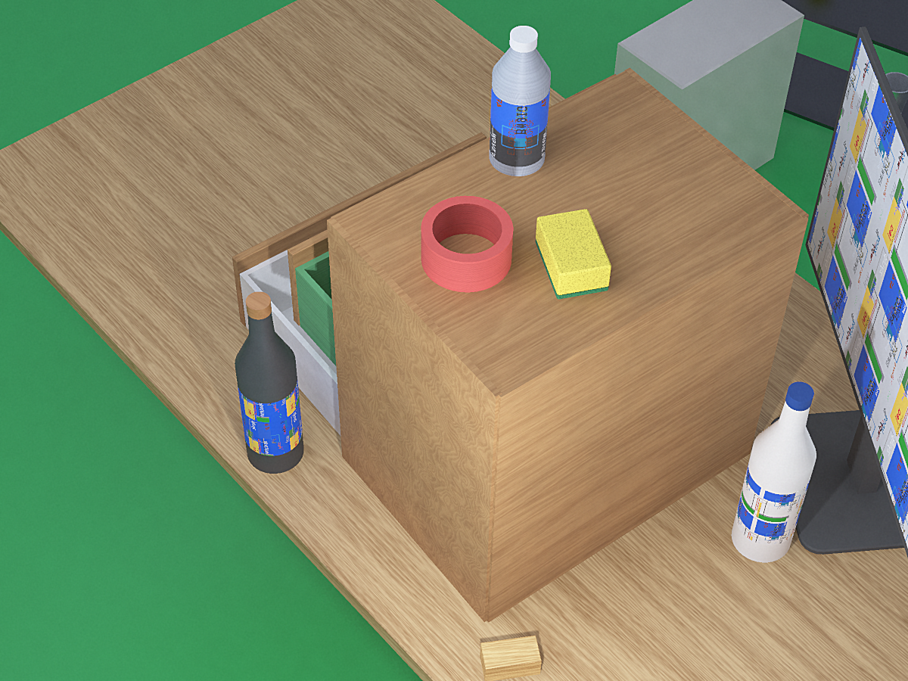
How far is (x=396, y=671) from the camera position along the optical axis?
2947mm

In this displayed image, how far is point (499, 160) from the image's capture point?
1932mm

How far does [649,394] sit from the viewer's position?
1.939 meters

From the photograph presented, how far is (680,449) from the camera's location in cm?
209.3

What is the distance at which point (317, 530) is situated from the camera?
2155 millimetres

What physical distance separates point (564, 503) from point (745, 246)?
374mm

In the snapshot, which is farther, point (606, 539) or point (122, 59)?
point (122, 59)

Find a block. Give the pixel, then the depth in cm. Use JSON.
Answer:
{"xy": [510, 658], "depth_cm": 200.1}

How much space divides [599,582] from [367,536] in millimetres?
302

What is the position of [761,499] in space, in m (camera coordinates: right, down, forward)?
(0.374, 0.193, 2.038)

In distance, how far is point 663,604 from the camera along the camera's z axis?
82.30 inches

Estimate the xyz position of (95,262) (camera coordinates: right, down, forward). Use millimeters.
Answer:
(-525, -115, 2453)

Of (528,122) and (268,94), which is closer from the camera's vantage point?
(528,122)

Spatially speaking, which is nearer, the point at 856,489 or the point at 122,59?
the point at 856,489

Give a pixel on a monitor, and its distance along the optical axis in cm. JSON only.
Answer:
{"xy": [862, 321], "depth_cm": 208.7}

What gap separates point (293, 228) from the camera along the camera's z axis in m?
2.301

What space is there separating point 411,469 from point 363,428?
0.107m

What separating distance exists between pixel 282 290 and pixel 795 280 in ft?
2.448

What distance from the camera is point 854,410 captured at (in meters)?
2.282
